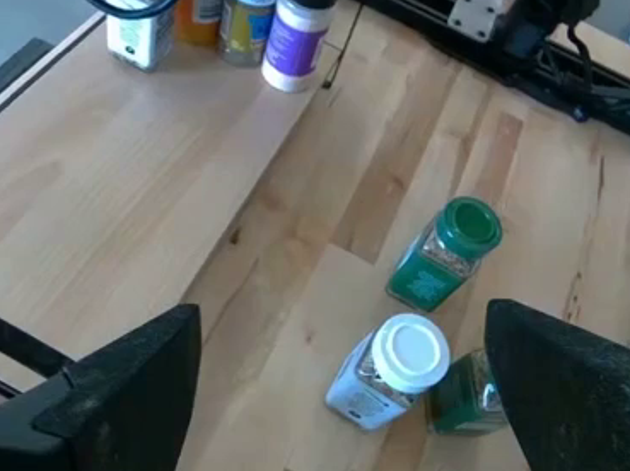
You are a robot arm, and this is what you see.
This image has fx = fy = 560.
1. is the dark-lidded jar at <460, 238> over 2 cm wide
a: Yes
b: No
a
